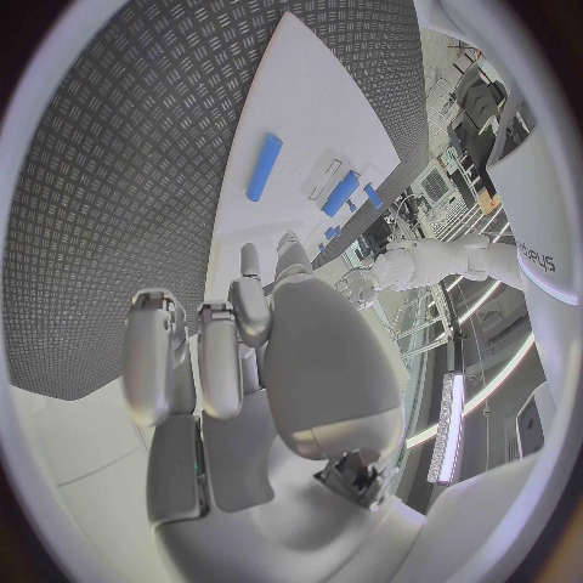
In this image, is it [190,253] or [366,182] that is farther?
[366,182]

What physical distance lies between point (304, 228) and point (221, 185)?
183 millimetres

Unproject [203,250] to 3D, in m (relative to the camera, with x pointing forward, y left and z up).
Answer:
(0.185, 0.102, 0.039)

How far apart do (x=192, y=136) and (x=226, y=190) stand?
0.055m

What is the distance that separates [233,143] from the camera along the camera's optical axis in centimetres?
10.4

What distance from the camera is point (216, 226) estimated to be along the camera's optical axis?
0.165m

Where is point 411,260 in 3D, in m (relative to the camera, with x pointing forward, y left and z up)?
(0.384, -0.354, 0.069)

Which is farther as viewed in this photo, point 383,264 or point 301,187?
point 383,264

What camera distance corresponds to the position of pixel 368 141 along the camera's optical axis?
17.6 cm

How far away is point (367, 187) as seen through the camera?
0.274 metres

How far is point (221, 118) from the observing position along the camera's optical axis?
0.275 ft

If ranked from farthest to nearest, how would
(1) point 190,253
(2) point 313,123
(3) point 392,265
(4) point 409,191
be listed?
(4) point 409,191 > (3) point 392,265 > (1) point 190,253 > (2) point 313,123

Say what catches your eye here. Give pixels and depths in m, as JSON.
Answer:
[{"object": "blue bar", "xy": [264, 167], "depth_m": 0.113}]

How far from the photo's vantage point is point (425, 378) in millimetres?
1707

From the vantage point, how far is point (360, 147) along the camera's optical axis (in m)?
0.178

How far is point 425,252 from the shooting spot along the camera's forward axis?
1.165 ft

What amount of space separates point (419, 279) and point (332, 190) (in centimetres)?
36.0

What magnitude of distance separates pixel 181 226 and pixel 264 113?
0.109m
